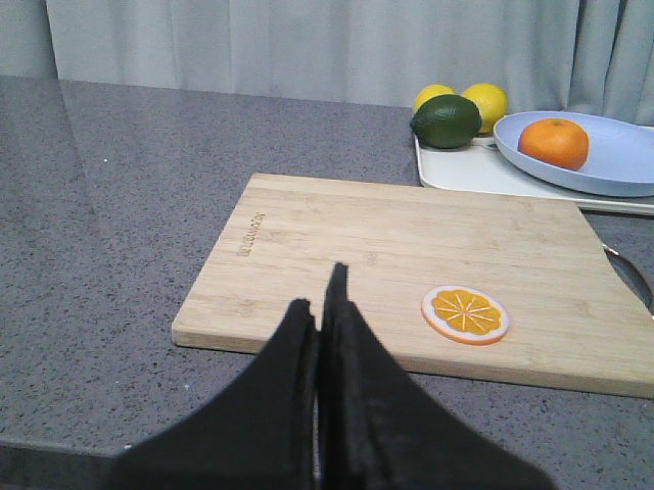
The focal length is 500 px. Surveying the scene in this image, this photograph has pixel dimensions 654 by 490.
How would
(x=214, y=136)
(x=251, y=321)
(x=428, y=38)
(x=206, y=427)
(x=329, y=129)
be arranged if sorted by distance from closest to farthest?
(x=206, y=427)
(x=251, y=321)
(x=214, y=136)
(x=329, y=129)
(x=428, y=38)

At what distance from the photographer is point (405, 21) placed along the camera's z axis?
2.473 ft

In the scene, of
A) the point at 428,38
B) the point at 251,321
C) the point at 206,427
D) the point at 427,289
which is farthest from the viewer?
the point at 428,38

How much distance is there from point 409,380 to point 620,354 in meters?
0.305

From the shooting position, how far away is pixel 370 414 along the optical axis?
2.81 inches

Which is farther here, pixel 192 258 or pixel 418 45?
pixel 418 45

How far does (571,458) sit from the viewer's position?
277mm

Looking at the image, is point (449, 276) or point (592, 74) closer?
point (449, 276)

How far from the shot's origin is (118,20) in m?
0.791

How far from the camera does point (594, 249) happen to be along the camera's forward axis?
434 mm

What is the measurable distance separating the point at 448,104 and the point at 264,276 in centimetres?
36.6

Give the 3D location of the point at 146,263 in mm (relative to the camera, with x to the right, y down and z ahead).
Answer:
(-149, 34, 413)

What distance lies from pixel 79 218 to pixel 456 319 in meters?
0.348

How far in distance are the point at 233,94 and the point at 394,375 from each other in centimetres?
80.1

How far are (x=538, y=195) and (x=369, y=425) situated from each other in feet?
1.761

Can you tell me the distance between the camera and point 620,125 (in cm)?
67.5

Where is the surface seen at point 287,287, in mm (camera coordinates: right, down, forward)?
(-30, 48, 368)

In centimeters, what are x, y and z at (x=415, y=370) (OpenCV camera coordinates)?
(5.6, 9.5, 32.4)

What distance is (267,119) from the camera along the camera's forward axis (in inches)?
28.76

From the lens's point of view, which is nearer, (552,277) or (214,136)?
(552,277)

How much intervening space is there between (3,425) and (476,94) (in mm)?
626

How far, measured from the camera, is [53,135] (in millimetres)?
640

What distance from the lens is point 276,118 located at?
2.418 ft
